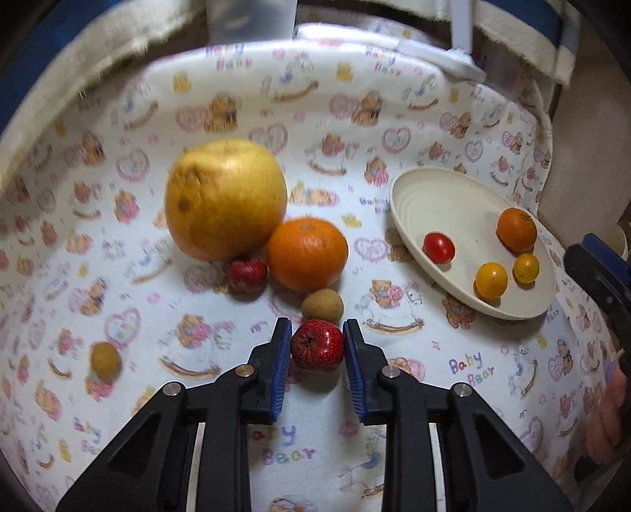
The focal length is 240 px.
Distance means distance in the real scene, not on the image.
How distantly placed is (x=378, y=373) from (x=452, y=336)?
10.1 cm

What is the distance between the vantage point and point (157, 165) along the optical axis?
0.176 meters

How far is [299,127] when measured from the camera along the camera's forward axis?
19.2 cm

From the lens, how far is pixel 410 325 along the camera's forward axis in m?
0.148

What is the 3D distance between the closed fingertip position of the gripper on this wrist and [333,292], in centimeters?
2.3

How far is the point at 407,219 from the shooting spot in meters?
0.204

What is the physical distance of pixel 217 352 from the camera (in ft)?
0.424

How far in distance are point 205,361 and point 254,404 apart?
3.04 inches

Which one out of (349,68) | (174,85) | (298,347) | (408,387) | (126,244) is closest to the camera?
(408,387)

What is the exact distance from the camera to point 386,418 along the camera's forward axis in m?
0.063

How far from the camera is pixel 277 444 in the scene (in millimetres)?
99

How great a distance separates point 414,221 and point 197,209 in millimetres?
179

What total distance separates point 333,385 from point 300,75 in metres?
0.222

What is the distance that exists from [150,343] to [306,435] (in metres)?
0.112

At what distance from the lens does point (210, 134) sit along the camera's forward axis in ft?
0.569

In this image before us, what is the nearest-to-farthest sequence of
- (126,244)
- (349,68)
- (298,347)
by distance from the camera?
(298,347) → (349,68) → (126,244)

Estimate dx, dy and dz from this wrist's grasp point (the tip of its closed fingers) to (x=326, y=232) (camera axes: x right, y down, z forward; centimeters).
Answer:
(0.8, -5.3, 1.2)

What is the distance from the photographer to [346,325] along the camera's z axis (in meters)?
0.113

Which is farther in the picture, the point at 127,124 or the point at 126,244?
the point at 126,244

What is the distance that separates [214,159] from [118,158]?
131mm

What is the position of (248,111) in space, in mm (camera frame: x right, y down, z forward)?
(-55, -126, 167)

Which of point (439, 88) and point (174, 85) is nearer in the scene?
point (174, 85)

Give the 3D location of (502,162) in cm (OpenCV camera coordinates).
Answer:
(27.4, -14.7, 25.1)

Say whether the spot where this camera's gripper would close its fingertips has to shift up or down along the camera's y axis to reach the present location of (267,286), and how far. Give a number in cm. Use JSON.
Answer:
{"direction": "up", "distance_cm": 1.9}

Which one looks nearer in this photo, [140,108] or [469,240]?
[140,108]

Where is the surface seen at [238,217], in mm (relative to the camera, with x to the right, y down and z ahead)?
(-43, -26, 131)

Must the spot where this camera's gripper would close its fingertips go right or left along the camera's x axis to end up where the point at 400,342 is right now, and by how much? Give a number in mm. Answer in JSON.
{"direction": "right", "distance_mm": 55}
